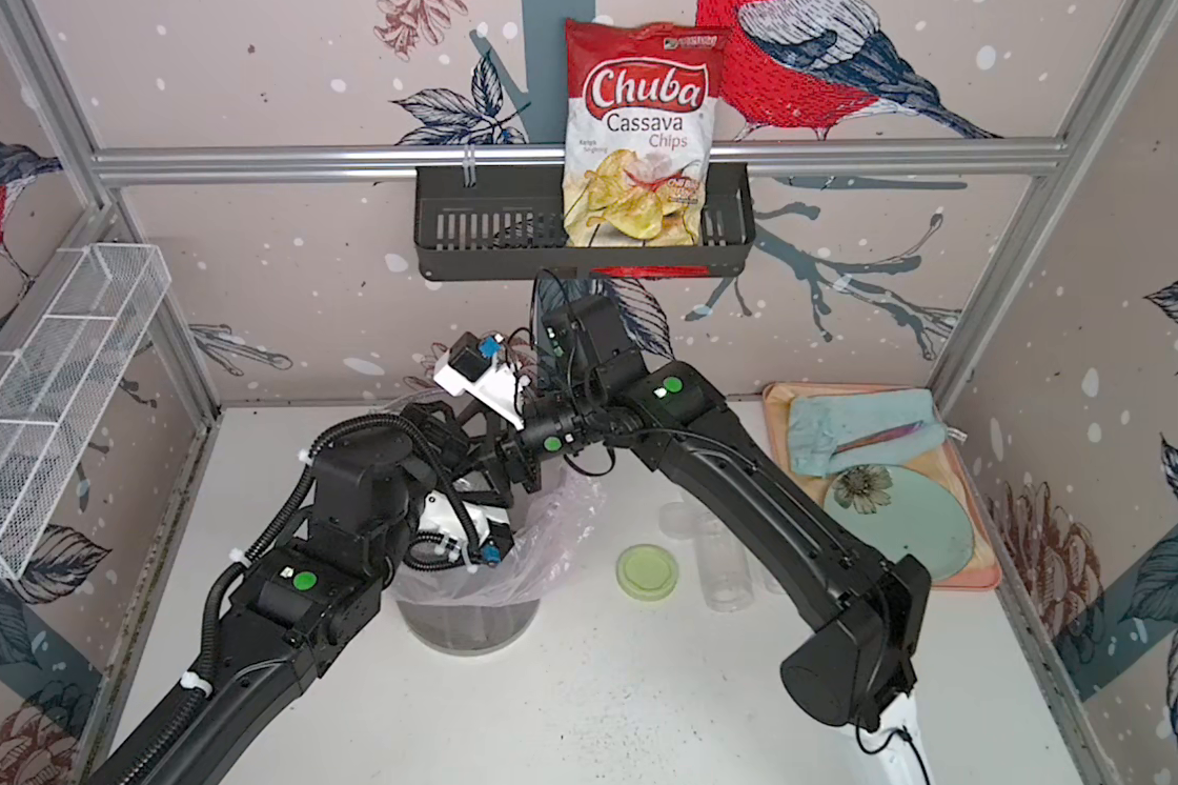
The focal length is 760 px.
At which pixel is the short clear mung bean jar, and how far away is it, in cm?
(726, 563), 101.2 cm
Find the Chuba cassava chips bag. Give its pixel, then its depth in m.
(642, 102), 0.857 m
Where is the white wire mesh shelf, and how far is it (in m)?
(13, 453), 0.762 m
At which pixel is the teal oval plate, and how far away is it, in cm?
(904, 509), 108.6 cm
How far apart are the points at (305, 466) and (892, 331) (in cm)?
100.5
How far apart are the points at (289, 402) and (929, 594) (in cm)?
101.8
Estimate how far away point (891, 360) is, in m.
1.237
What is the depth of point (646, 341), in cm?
122.8
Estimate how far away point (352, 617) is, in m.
0.538
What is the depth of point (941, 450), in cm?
116.6
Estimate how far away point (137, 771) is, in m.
0.434
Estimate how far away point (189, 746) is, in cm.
44.8
